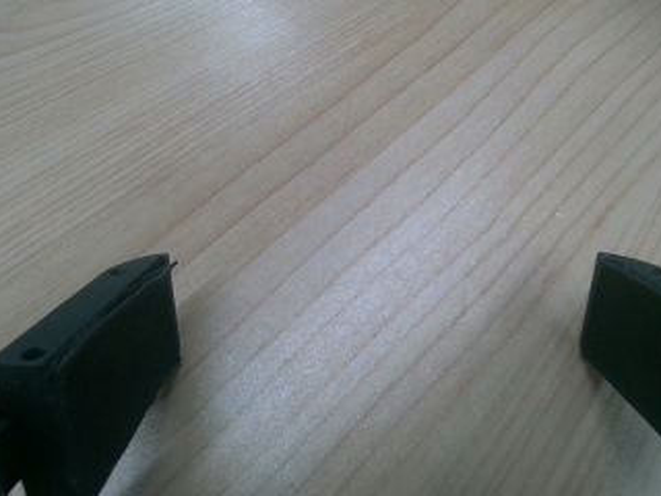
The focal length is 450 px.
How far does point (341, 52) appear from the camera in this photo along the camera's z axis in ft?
0.459

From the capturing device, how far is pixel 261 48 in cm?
14.1

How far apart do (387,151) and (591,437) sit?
81 millimetres

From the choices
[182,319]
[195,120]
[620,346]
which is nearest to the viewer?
[620,346]

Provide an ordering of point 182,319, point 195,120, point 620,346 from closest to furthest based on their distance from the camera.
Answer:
point 620,346, point 182,319, point 195,120

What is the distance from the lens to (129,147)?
0.405 feet

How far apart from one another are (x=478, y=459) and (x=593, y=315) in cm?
3.6

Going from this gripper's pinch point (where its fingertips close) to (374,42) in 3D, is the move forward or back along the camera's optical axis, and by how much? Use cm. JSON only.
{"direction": "forward", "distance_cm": 2.9}

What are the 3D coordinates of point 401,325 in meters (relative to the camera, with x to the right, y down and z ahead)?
(0.016, 0.017, 0.100)

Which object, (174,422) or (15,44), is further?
(15,44)

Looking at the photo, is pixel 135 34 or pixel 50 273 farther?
pixel 135 34

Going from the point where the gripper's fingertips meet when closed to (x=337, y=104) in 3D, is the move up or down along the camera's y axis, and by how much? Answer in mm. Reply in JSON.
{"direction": "up", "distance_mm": 49}

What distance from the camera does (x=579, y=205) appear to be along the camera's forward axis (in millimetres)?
114

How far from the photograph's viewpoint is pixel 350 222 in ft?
0.367

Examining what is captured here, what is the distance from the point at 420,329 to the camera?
9.9 cm

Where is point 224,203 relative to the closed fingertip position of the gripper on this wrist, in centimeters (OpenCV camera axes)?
(-3.7, -1.9, 0.1)

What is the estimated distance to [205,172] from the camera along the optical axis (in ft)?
0.391

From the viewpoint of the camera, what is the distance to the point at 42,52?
0.141 meters

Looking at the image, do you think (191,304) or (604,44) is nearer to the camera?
(191,304)

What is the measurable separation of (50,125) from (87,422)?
3.94 inches

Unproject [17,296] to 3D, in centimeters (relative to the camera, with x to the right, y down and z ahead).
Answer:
(-7.3, 1.1, 10.4)

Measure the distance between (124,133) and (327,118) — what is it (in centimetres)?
5.7

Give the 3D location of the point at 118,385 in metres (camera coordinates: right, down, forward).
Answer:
(-0.032, 0.021, 0.068)

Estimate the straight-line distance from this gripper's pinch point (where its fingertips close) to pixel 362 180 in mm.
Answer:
25

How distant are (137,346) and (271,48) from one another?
0.105 metres

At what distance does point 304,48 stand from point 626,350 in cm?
11.9

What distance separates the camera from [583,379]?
94 mm
